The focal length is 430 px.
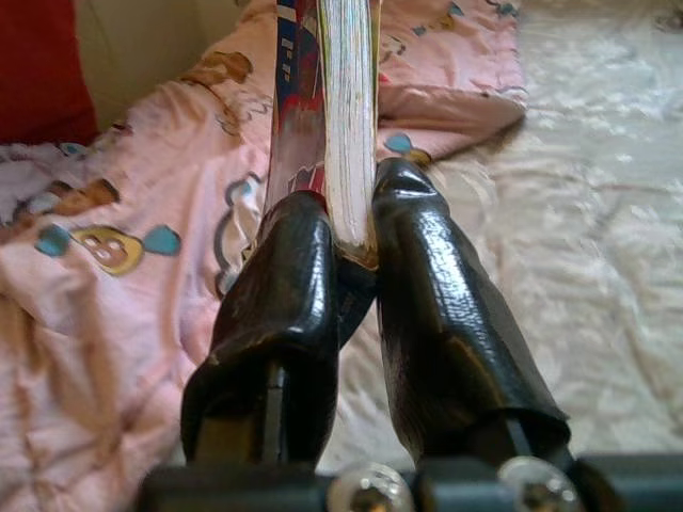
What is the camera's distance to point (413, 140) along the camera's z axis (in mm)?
625

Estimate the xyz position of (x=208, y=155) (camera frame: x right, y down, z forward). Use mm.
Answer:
(-189, -142, 624)

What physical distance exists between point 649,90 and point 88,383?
95.6cm

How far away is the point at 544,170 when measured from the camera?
0.621m

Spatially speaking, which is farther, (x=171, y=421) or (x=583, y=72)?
(x=583, y=72)

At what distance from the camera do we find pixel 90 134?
0.824m

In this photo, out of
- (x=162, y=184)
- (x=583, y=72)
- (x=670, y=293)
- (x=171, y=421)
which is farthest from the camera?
(x=583, y=72)

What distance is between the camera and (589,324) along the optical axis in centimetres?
43.1

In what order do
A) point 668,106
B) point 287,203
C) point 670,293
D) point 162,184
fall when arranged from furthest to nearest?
1. point 668,106
2. point 162,184
3. point 670,293
4. point 287,203

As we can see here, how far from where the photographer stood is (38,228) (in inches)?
17.54

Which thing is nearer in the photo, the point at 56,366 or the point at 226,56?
the point at 56,366

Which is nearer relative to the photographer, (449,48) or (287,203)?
(287,203)

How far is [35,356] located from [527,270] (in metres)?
0.496

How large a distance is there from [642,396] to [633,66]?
28.70 inches

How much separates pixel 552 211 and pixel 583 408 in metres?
0.272

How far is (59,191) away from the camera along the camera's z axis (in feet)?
1.962

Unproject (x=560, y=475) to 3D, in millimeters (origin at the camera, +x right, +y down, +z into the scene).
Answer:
(29, 29, 56)

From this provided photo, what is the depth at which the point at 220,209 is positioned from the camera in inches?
19.92

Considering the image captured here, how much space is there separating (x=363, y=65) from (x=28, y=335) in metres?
0.417

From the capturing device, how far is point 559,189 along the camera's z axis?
1.930 feet

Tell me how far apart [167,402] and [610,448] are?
36.8cm

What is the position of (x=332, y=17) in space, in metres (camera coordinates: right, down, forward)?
(-0.001, -0.051, 0.093)

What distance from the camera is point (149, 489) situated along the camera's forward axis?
0.158 feet
